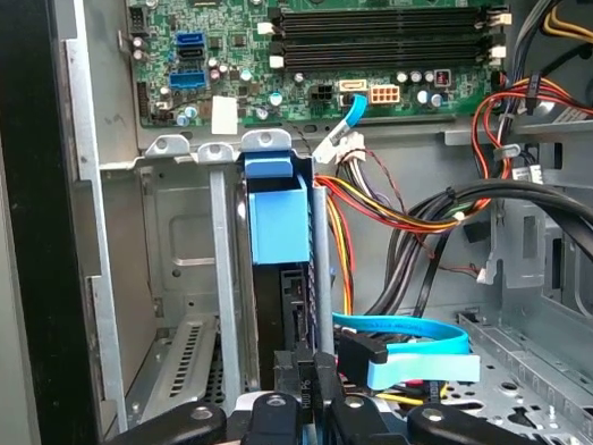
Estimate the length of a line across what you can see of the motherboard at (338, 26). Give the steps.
Real span: about 24.3 cm
Edges: (129, 26), (501, 26)
Span in the image = 501 - 129 = 372 px
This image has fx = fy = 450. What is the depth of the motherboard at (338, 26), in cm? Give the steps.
Distance = focal length * real span / span in the image = 450 * 24.3 / 372 = 29.4 cm
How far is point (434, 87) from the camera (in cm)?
30.6
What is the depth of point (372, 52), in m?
0.299
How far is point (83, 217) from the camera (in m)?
0.151
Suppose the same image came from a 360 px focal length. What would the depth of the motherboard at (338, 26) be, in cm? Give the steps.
Distance = focal length * real span / span in the image = 360 * 24.3 / 372 = 23.5 cm
